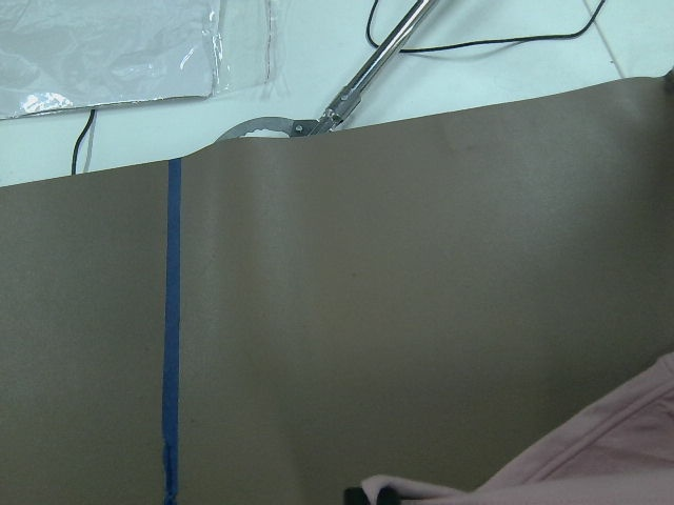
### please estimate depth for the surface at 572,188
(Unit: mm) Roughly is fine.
324

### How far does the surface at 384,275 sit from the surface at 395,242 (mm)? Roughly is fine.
24

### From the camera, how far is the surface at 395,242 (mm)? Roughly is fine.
323

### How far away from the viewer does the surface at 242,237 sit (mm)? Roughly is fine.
336

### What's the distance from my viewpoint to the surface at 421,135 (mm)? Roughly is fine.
354

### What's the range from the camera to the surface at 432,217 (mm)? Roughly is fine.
327

